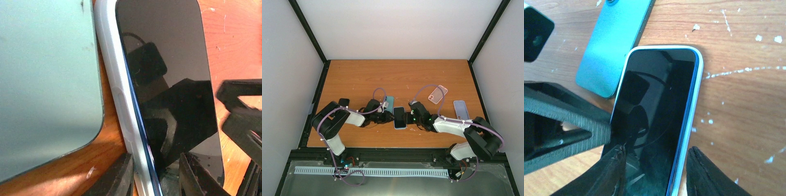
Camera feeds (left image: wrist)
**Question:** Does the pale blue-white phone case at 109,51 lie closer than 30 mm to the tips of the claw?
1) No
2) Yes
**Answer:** 1

